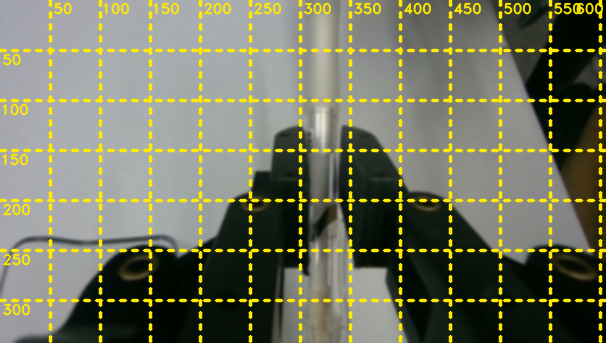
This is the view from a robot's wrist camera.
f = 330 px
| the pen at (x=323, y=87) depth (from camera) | 10.2 centimeters. |
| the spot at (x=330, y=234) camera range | 9.7 centimeters. |
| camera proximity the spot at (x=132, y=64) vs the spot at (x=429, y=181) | The spot at (x=429, y=181). |
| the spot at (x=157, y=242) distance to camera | 22.4 centimeters. |
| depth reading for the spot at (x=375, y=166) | 8.5 centimeters. |
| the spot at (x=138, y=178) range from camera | 24.3 centimeters. |
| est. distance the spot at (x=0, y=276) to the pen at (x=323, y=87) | 27.5 centimeters. |
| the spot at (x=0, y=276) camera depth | 22.8 centimeters. |
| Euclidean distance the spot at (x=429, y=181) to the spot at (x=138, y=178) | 21.0 centimeters. |
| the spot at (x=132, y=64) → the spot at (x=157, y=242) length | 16.1 centimeters. |
